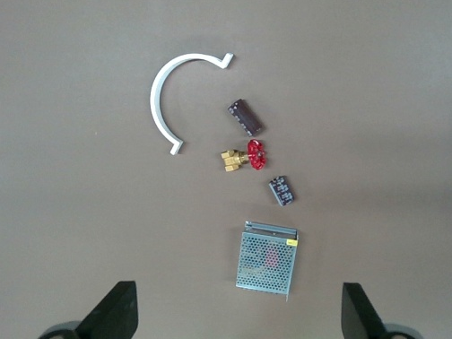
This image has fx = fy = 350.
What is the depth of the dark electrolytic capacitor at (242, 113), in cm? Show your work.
True span ~ 6.3 cm
Opposite edges: (234, 103), (258, 132)
Span in pixels = sqrt((258 - 234)**2 + (132 - 103)**2) = 38 px
Depth = focal length * true span / span in pixels = 350 * 6.3 / 38 = 58.0 cm
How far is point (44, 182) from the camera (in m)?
0.67
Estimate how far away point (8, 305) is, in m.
0.73
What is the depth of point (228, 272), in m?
0.68
